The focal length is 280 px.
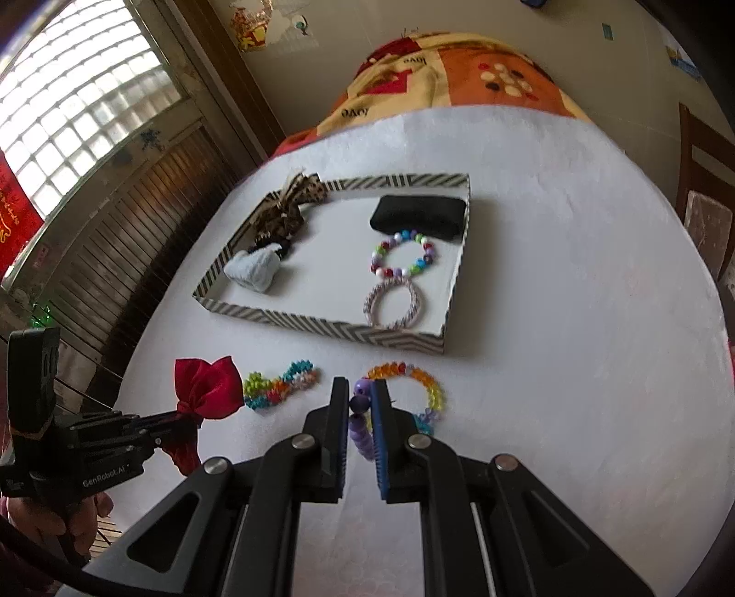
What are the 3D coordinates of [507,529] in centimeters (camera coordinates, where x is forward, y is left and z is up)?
(3.9, -3.2, -4.6)

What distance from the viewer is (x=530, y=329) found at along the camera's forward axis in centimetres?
20.7

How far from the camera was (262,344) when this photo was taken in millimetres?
296

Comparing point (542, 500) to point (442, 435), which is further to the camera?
point (442, 435)

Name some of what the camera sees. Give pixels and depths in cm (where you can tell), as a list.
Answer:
- purple bead bracelet [359,427]
- orange bead bracelet [423,381]
- striped tray [322,329]: 25.7 cm
- multicoloured bead bracelet [280,386]
- bow [207,386]: 19.7 cm

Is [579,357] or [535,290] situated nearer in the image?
[579,357]

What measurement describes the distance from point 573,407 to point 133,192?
2.583 feet

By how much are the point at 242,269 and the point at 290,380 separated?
0.514 ft

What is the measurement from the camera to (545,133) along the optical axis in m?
0.29

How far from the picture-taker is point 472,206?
1.014 feet

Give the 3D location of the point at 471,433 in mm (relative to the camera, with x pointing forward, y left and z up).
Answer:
(181, -86, -88)

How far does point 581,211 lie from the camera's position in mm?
248

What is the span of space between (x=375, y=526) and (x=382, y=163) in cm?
44.4

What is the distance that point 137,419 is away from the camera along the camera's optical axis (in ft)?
0.54

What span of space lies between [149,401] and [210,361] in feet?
0.45

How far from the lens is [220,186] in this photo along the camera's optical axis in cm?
66.4

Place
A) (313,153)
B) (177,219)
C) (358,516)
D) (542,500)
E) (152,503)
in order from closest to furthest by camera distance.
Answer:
1. (542,500)
2. (358,516)
3. (152,503)
4. (313,153)
5. (177,219)

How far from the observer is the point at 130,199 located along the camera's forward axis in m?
0.43
